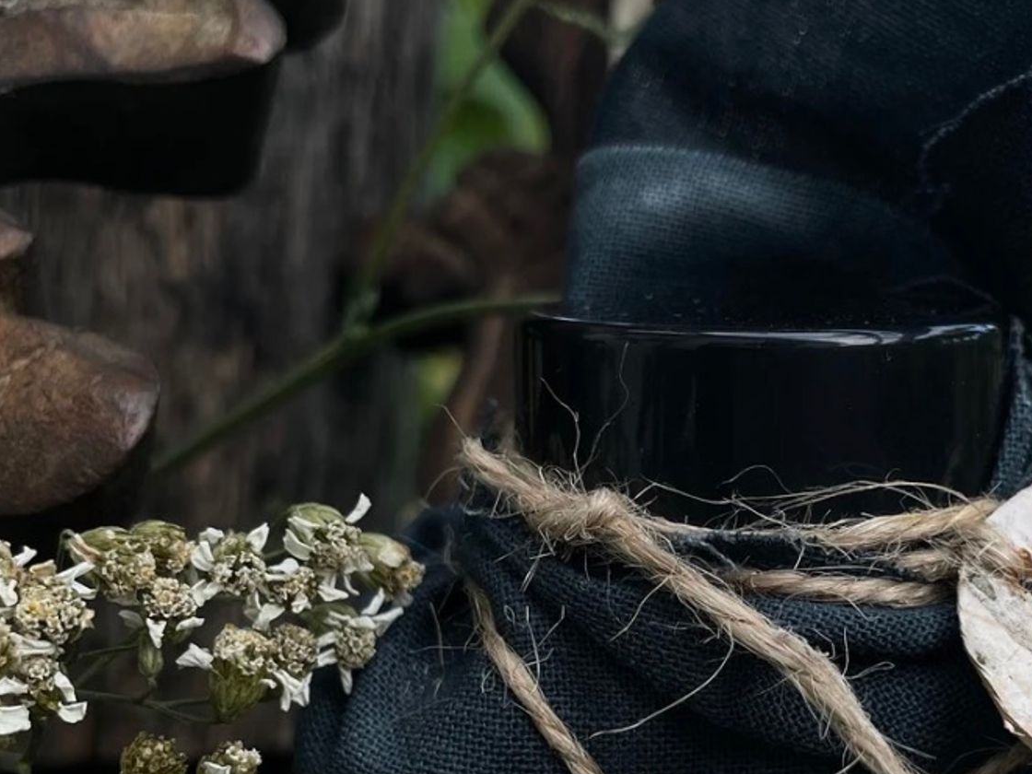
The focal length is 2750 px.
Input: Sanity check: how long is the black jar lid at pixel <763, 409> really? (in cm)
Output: 4.2 cm.
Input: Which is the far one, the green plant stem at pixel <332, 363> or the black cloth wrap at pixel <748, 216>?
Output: The green plant stem.
